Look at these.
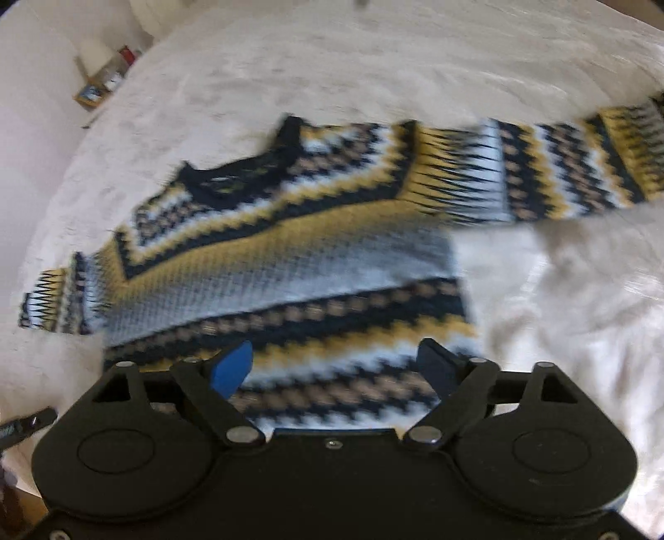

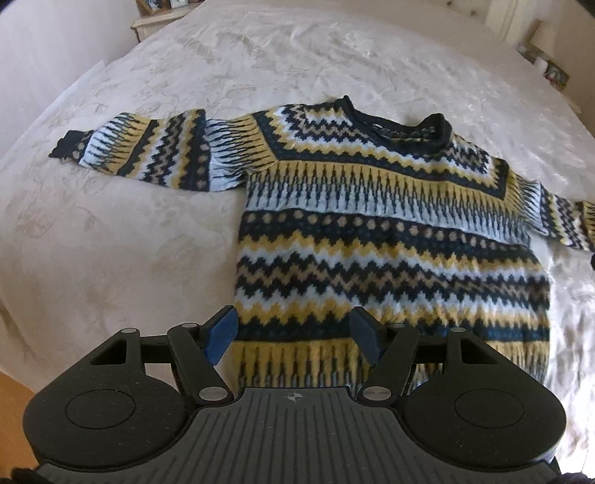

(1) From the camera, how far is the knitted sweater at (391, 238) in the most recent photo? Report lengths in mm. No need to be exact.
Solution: 277
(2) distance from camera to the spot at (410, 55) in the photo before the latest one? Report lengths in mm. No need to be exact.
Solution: 332
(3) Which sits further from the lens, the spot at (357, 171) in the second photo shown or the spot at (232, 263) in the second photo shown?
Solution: spot at (357, 171) in the second photo shown
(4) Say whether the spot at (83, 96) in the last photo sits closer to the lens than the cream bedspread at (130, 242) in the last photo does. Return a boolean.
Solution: false
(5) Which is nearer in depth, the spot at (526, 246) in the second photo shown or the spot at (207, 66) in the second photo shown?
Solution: spot at (526, 246) in the second photo shown
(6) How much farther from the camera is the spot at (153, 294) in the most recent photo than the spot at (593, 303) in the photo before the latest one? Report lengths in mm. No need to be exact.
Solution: 70
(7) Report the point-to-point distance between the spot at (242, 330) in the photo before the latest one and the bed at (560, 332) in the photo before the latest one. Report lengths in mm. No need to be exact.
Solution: 250
